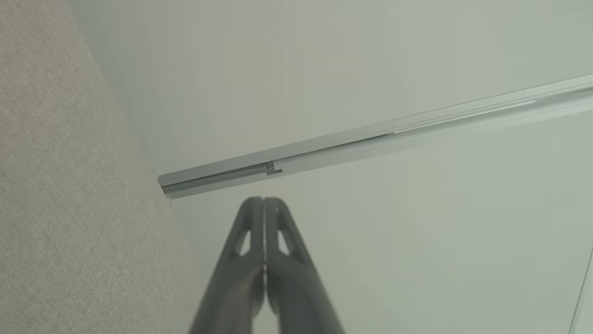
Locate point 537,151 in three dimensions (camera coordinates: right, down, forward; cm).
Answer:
(50.0, -3.1, 78.2)

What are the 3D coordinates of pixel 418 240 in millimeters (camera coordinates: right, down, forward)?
(285, 173, 880)

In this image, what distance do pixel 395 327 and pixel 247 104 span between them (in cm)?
76.6

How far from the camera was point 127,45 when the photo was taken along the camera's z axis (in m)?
0.594

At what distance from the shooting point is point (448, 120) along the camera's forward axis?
72.9cm

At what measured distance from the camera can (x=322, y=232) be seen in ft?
2.778

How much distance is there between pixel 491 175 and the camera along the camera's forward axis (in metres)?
0.803

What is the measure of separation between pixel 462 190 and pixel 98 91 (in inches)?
29.44

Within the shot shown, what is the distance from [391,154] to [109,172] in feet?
1.919

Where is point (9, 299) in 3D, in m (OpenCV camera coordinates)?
(-0.144, 0.067, 0.169)

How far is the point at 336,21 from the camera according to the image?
0.608 meters

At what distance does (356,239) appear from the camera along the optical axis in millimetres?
864

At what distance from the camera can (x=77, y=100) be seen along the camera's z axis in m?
0.270

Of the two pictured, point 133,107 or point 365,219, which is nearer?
point 133,107

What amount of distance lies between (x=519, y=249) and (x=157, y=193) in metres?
0.892

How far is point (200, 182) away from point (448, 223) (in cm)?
56.9

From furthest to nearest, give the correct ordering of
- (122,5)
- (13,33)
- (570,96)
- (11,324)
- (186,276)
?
(570,96) → (122,5) → (186,276) → (13,33) → (11,324)

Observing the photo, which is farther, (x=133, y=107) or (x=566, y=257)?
(x=566, y=257)

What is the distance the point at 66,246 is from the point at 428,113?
0.654 metres

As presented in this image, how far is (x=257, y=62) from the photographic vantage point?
0.633 m

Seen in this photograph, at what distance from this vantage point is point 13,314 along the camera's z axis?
0.170 m

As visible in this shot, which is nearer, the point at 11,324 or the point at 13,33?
the point at 11,324

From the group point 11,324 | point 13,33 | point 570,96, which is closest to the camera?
point 11,324
